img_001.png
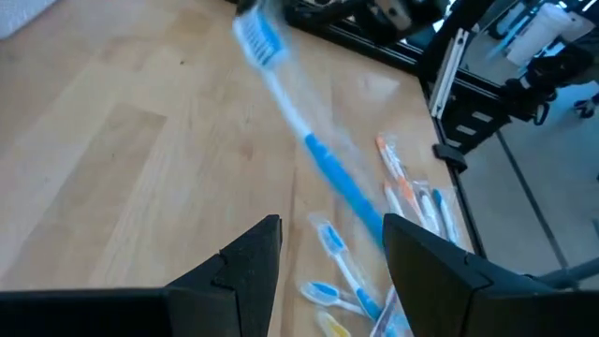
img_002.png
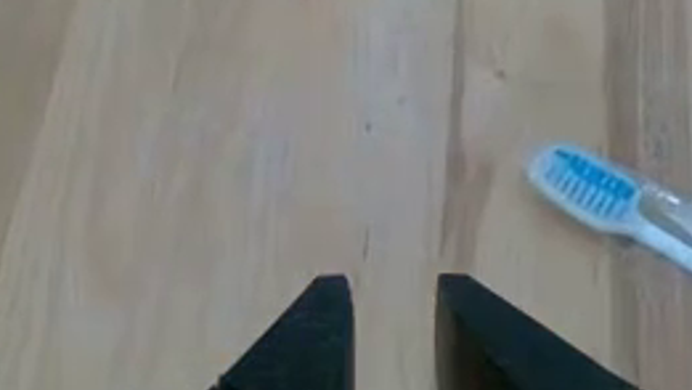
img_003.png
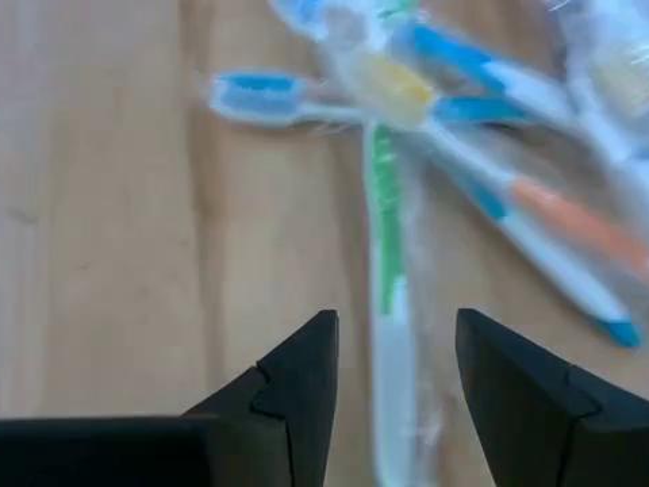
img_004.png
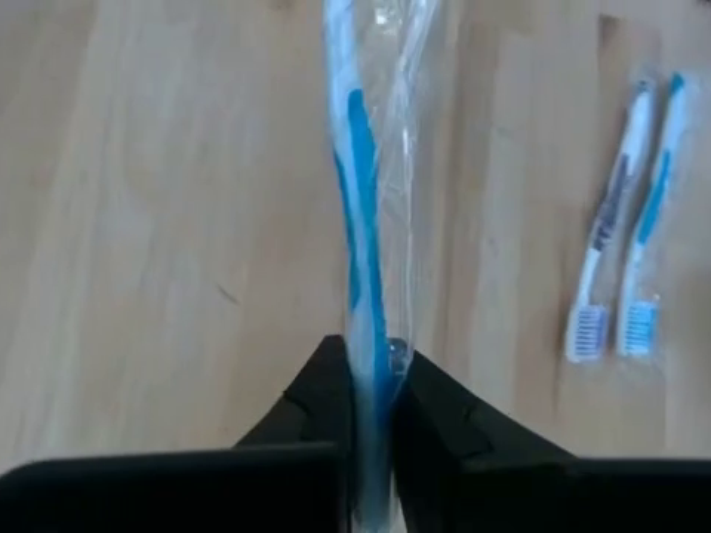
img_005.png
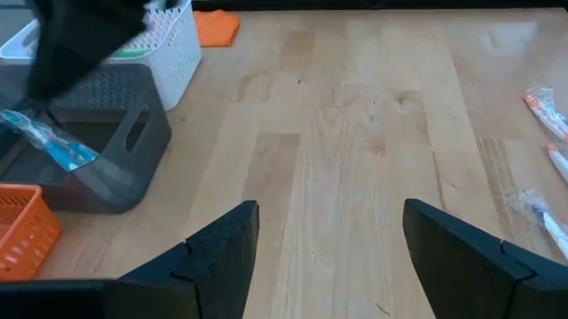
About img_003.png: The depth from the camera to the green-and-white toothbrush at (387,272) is 13.7 cm.
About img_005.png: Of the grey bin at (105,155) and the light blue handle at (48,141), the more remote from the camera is the light blue handle.
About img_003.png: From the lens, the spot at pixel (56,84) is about 16.5 cm away.
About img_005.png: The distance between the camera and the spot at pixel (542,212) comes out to 27.5 cm.
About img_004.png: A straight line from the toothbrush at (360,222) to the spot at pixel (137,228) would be 15.5 cm long.
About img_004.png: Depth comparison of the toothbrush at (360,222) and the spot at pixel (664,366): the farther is the spot at pixel (664,366).
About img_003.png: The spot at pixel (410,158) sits 15.3 cm from the camera.
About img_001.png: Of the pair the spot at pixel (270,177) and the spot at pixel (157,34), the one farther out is the spot at pixel (157,34).
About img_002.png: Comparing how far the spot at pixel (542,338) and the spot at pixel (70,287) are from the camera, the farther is the spot at pixel (70,287).
